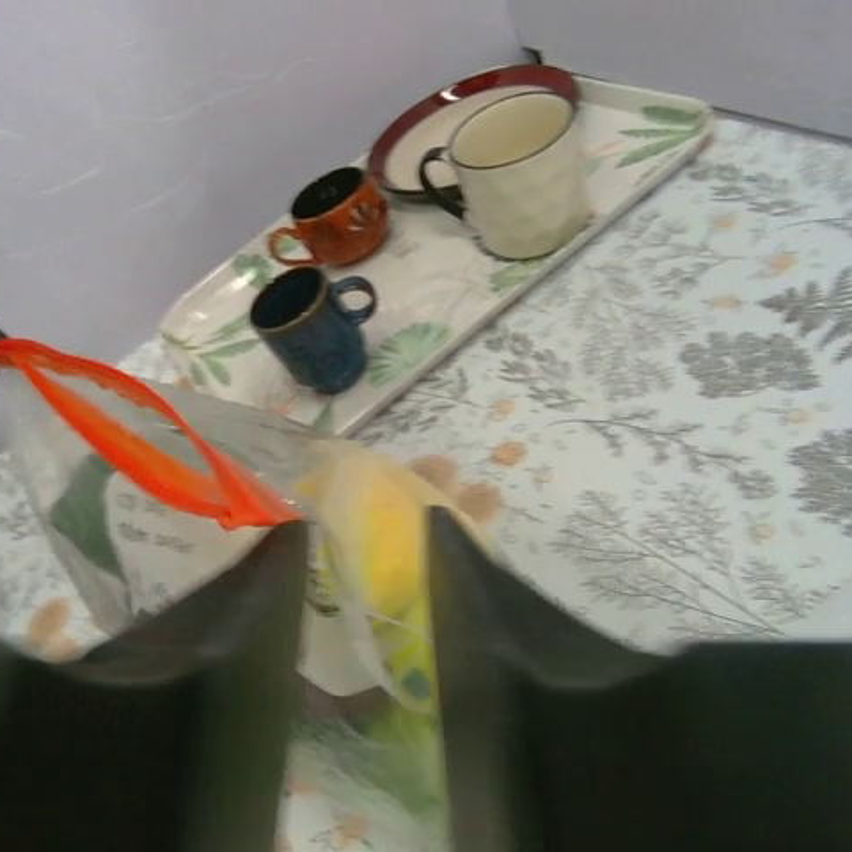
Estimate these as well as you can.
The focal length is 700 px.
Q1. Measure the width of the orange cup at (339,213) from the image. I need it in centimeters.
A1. 7.7

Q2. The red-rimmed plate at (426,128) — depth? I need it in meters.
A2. 0.698

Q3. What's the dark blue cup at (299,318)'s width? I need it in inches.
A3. 3.2

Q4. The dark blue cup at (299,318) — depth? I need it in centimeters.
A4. 50.9

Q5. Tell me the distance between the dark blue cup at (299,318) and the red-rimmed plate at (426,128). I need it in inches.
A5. 12.3

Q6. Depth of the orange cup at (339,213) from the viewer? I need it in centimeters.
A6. 57.0

